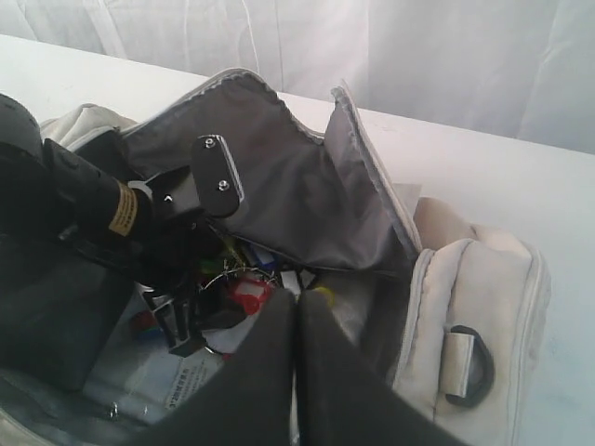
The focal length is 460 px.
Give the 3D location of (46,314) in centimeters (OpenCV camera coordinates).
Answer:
(-18.8, 8.4, 34.7)

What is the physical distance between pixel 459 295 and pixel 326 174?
0.805 ft

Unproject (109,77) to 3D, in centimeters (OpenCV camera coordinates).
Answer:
(-34.0, -22.9, 84.1)

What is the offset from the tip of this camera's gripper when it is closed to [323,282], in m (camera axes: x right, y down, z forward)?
(0.027, 0.044, 0.322)

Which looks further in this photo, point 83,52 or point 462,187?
point 83,52

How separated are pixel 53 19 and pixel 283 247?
948 millimetres

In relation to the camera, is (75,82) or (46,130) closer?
(46,130)

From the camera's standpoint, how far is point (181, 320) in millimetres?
363

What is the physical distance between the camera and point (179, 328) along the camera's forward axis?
0.362m

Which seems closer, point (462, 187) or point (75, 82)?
point (462, 187)

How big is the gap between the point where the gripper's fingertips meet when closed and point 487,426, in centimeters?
21.6

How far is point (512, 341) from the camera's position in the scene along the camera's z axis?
29.9 centimetres

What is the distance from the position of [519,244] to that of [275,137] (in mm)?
328

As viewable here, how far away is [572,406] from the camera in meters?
0.411

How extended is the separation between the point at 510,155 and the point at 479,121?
132 mm

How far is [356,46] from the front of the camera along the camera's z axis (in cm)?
74.7

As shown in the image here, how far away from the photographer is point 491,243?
1.172 ft

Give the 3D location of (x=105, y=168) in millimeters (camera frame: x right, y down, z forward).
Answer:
(-179, -32, 432)

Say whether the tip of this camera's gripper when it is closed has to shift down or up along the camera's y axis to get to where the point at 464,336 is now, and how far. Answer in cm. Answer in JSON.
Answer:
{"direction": "down", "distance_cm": 5.3}

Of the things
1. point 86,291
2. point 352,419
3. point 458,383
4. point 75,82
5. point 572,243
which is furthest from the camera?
point 75,82

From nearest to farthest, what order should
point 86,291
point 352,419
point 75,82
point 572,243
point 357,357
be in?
1. point 352,419
2. point 357,357
3. point 86,291
4. point 572,243
5. point 75,82

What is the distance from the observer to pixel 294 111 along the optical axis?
73.1 centimetres

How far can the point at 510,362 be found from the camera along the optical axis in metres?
0.294

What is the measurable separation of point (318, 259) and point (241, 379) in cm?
33.8

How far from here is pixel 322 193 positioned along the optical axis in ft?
1.644

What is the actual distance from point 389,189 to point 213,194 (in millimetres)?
156

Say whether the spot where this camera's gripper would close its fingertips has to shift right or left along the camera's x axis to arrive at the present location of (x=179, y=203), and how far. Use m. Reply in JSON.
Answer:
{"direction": "left", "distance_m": 0.082}
